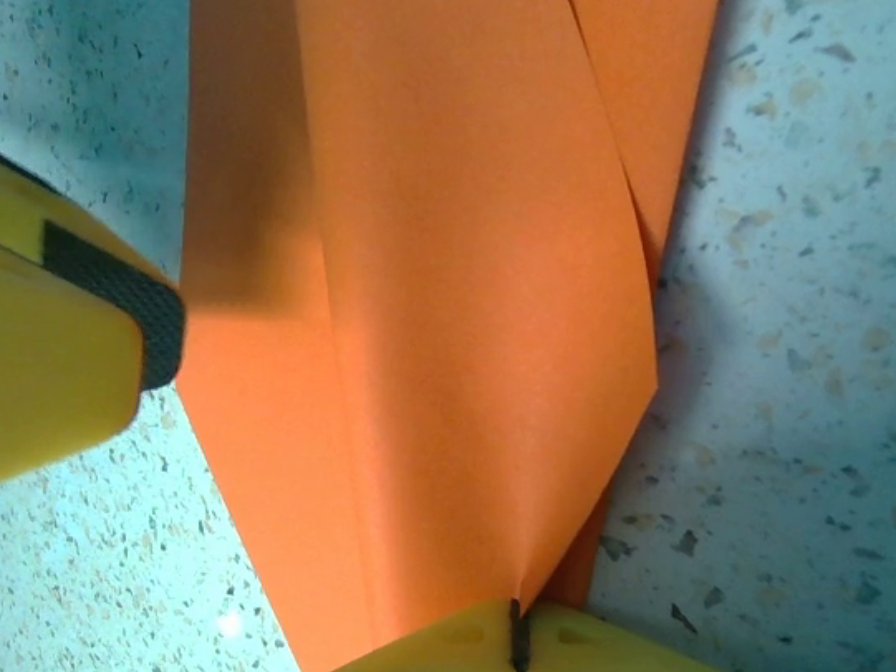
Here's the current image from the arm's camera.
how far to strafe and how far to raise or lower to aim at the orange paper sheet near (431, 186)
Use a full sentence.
Lining up the fingers on the orange paper sheet means moving them 0.5 in to the left and 2.3 in up.
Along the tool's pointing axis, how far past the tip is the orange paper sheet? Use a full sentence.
In the gripper's forward direction, the gap from the tips to the orange paper sheet measures 0.8 in.
